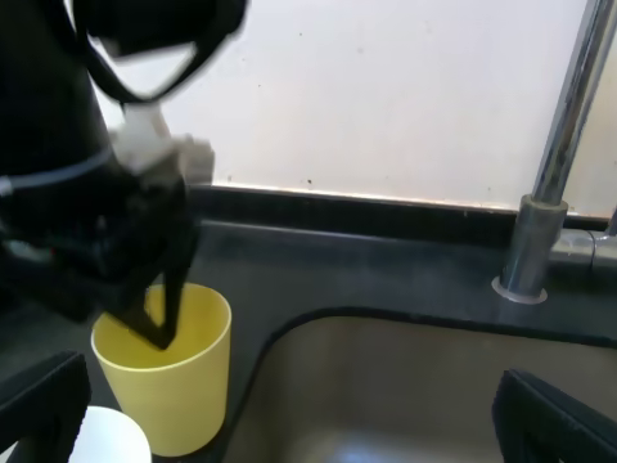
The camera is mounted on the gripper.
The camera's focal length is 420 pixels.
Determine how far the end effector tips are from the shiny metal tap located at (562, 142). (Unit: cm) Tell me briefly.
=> Roughly 33.8 centimeters.
